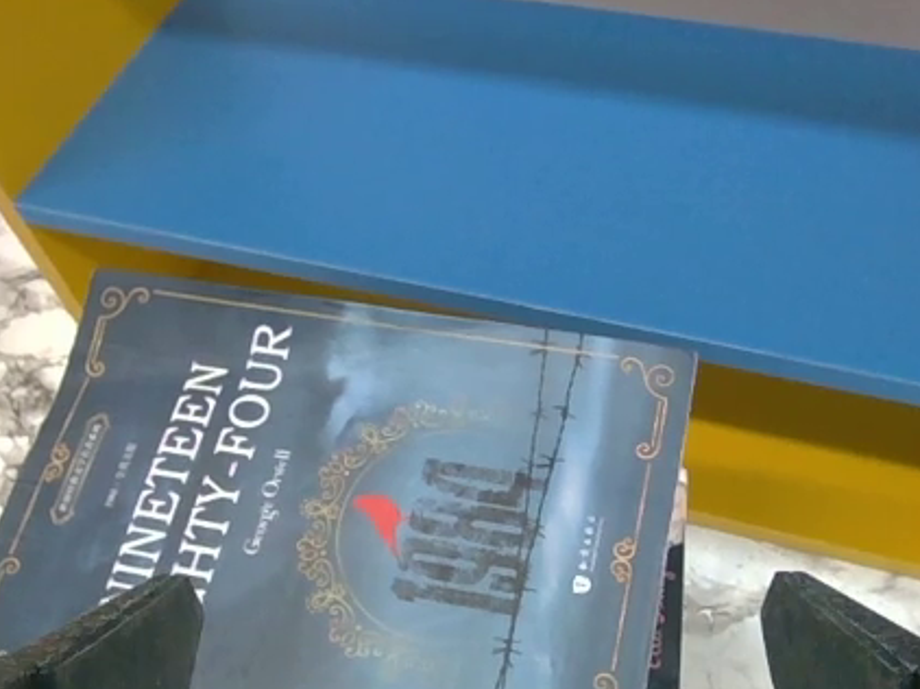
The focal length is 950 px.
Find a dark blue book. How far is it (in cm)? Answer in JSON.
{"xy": [391, 469], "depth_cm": 29.4}
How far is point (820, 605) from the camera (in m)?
0.12
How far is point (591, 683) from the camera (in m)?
0.26
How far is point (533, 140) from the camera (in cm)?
43.2
